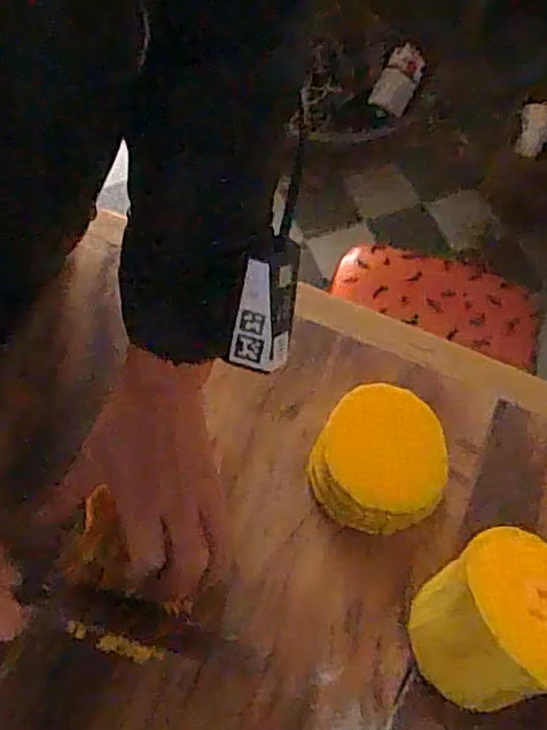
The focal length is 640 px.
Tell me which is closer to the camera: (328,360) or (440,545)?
(440,545)

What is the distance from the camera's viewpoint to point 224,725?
386 millimetres

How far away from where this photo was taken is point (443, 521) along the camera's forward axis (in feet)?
1.462

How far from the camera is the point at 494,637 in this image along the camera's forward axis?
36.2 cm

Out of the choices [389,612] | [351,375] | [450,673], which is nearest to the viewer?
[450,673]

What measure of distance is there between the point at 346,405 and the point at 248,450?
7.6 cm

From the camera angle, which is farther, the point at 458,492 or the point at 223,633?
the point at 458,492

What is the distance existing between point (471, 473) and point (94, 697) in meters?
0.291

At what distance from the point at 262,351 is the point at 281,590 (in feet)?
0.575

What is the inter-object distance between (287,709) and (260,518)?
4.64 inches

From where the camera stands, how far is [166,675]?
0.392 meters

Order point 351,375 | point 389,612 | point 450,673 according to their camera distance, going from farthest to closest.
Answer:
1. point 351,375
2. point 389,612
3. point 450,673

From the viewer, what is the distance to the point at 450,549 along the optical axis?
44.0 cm

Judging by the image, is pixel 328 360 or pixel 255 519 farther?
pixel 328 360

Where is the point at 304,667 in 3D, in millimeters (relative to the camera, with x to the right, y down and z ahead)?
(18, 192, 406)

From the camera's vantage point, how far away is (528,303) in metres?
0.507

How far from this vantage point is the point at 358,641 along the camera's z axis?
1.360ft

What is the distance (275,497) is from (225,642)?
0.326ft

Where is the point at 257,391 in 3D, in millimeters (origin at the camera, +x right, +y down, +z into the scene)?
(-13, 21, 472)

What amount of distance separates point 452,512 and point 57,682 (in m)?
0.282

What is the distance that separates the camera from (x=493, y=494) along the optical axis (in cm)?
45.7

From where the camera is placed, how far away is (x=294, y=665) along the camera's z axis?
40.6cm

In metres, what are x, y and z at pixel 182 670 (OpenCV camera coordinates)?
(-0.058, 0.193, 0.394)
